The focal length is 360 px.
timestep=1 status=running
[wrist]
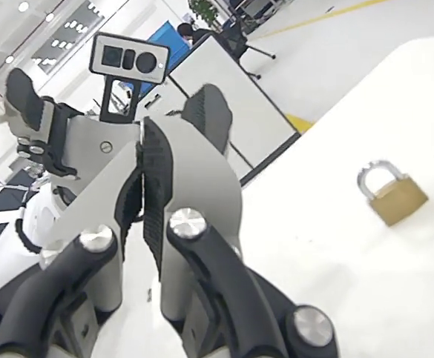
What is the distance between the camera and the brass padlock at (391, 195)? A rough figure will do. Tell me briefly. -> It's about 37 centimetres away.
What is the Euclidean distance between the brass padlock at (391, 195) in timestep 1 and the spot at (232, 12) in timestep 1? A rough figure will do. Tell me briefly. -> Just about 643 centimetres.
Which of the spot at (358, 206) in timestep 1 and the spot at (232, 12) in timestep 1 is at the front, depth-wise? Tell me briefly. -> Pretty sure it's the spot at (358, 206) in timestep 1.
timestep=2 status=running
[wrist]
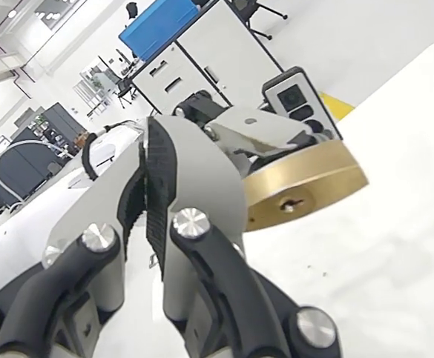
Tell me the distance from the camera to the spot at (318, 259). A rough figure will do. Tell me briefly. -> Its depth is about 43 centimetres.
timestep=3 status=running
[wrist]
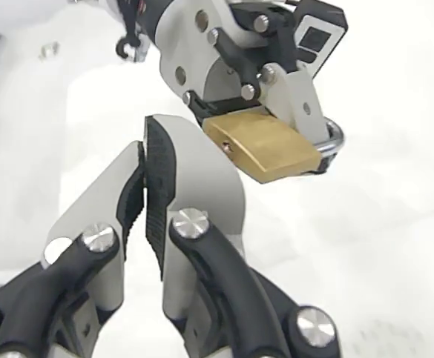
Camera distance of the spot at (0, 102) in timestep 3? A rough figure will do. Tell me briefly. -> 181 centimetres.
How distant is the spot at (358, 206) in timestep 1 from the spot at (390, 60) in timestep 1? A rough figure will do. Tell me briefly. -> It comes to 31 centimetres.
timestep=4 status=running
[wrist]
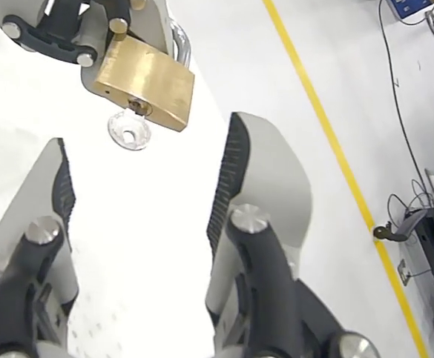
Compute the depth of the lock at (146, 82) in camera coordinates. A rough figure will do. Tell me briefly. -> It's about 15 centimetres away.
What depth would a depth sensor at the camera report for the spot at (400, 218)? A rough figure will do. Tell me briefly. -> The spot at (400, 218) sits about 252 centimetres away.
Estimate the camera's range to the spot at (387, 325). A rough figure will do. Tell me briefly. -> 215 centimetres.
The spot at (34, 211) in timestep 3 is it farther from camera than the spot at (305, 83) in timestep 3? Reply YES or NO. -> YES
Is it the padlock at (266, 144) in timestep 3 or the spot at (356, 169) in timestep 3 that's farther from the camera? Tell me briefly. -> The farther one is the spot at (356, 169) in timestep 3.
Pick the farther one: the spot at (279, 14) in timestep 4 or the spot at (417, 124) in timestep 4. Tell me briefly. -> The spot at (417, 124) in timestep 4 sits farther back.
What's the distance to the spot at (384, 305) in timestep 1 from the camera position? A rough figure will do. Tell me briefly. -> Roughly 33 centimetres.
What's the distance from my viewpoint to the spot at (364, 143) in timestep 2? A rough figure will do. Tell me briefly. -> It's 52 centimetres away.
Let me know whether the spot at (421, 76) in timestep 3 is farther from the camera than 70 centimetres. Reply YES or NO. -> NO
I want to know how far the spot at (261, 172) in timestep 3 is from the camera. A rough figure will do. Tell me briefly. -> It's about 17 centimetres away.
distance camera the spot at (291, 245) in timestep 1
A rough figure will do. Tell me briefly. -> I'd say 46 centimetres.
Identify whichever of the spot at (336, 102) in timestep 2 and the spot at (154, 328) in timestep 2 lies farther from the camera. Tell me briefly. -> I'd go with the spot at (336, 102) in timestep 2.
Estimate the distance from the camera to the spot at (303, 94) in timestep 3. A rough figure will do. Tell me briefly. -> 18 centimetres, roughly.
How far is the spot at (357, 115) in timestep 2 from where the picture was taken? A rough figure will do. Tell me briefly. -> About 57 centimetres.
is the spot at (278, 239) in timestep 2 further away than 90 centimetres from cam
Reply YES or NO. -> NO
